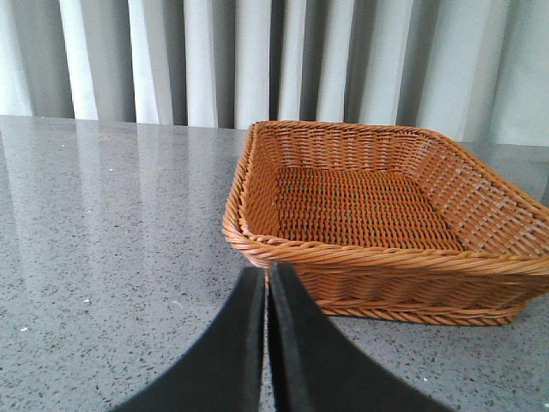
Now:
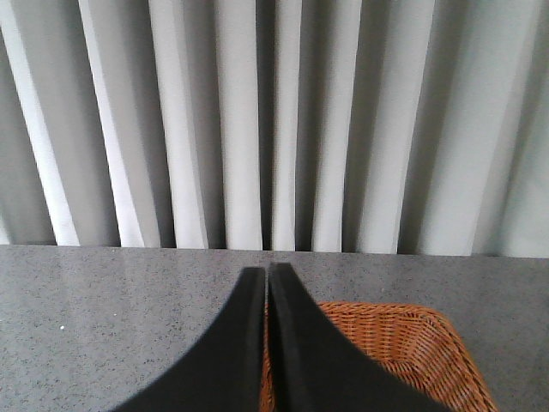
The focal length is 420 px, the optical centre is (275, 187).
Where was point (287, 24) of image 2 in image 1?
out of view
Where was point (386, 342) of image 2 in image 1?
[382, 157]
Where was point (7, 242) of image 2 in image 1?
[30, 114]
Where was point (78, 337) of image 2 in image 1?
[99, 158]
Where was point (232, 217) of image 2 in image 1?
[241, 97]
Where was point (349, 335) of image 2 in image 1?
[349, 149]
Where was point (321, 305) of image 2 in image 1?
[324, 126]
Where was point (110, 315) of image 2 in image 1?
[128, 151]
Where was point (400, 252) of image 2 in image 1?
hidden
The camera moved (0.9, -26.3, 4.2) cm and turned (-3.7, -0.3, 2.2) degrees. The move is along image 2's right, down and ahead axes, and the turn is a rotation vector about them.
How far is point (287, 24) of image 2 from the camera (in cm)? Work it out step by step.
Match in image 1: out of view, so can't triangulate
Depth by eye ~ 57.3 cm
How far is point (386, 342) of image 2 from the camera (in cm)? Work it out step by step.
Match in image 1: (382, 157)
Lens distortion: small
Corrected for the turn = (382, 157) rotated by (3.7, 0.3, -2.2) degrees = (383, 125)
Parallax in y = 125 - 342 = -217 px
Pixels from centre = 125 - 187 = -62 px
Depth = (focal length * move down - pixels from centre * move ahead) / parallax = (420 * (-26.3) - (-62) * 4.2) / (-217) = (-11046 - (-260.4)) / (-217) = -10785.6 / (-217) = 49.7 cm
